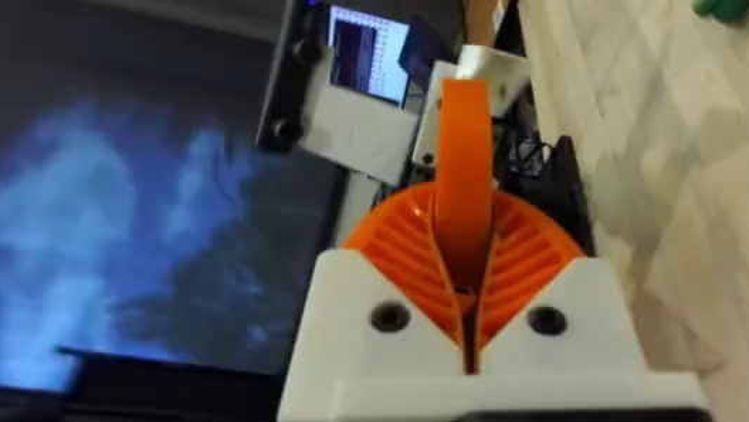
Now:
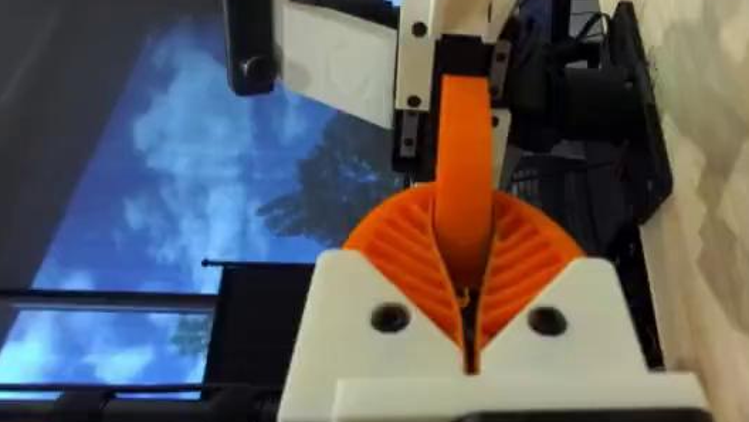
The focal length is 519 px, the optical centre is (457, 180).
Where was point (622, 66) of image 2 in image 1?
[560, 186]
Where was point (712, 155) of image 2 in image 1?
[635, 249]
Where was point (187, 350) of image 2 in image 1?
out of view
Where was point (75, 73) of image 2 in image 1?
out of view
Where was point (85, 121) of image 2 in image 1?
out of view
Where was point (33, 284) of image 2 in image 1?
out of view
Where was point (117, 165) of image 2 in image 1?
out of view
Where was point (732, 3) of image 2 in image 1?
[651, 140]
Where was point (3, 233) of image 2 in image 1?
out of view
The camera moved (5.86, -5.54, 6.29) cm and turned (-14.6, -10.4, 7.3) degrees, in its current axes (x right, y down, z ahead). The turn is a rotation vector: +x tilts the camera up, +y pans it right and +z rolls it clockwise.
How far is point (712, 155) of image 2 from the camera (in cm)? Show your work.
In image 1: (635, 249)
Lens distortion: small
Corrected for the turn = (635, 249) rotated by (14.6, 10.4, -7.3) degrees = (749, 84)
Disparity in y = 84 - 155 = -71 px
Pixels from centre = 84 - 180 = -96 px
Depth = (focal length * move down - pixels from centre * move ahead) / disparity = (519 * (-5.54) - (-96) * 6.29) / (-71) = (-2875.26 - (-603.84)) / (-71) = -2271.42 / (-71) = 32.0 cm
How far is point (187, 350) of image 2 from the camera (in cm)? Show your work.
In image 1: out of view, so can't triangulate
Estimated depth ≈ 210.8 cm
